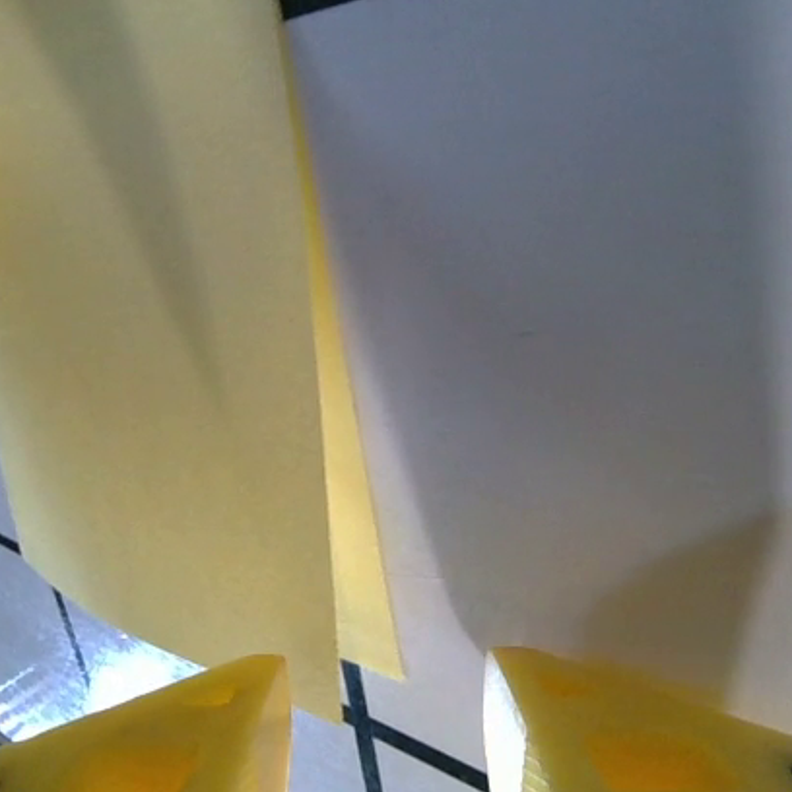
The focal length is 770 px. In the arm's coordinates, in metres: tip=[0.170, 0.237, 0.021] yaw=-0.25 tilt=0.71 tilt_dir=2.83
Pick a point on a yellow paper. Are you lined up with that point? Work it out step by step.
Yellow paper: at (123, 210)
Where the gripper would land if lowered vertically: (439, 640)
Gap right in the picture ~ -0.054 m
Gap up in the picture ~ 0.051 m
Picture right, in the arm's axes = (cos(yaw), sin(yaw)) = (cos(-0.25), sin(-0.25)) = (0.969, -0.247)
Picture up, in the arm's axes = (-sin(yaw), cos(yaw)) = (0.247, 0.969)
Move = gap right * picture right + gap up * picture up = -0.054 * (0.969, -0.247) + 0.051 * (0.247, 0.969) = (-0.040, 0.063) m
Target = tip + move = (0.170, 0.237) + (-0.040, 0.063) = (0.130, 0.300) m
Distance to move = sqrt((-0.040)**2 + 0.063**2) = 0.075 m
Lined up (within 0.02 m)? 0.075 >= 0.02, so no
